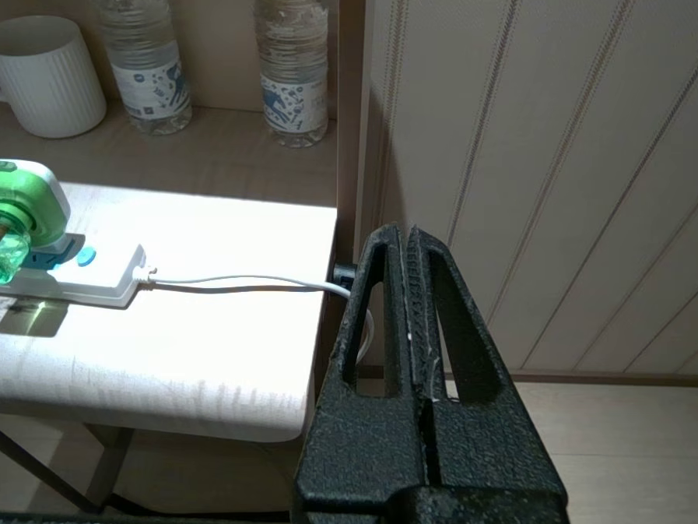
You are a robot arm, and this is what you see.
Operator: pixel (266, 147) vs pixel (561, 318), which is further away
Robot: Of pixel (266, 147) and pixel (561, 318), the one with the larger depth is pixel (561, 318).
Operator: Let me check the distance from pixel (187, 302) to pixel (285, 284). (Unit: cm)
Robot: The distance from pixel (187, 302) to pixel (285, 284) is 7.8 cm.
Operator: In this image, is pixel (285, 284) over 100 cm away from the camera? Yes or no?
Robot: no
Operator: Estimate depth: pixel (545, 195). (Unit: cm)
Robot: The distance between the lens and pixel (545, 195) is 70.6 cm.
Operator: distance camera pixel (421, 158)
(Unit: cm)
Robot: From where the picture was taken, pixel (421, 158) is about 66.8 cm away.
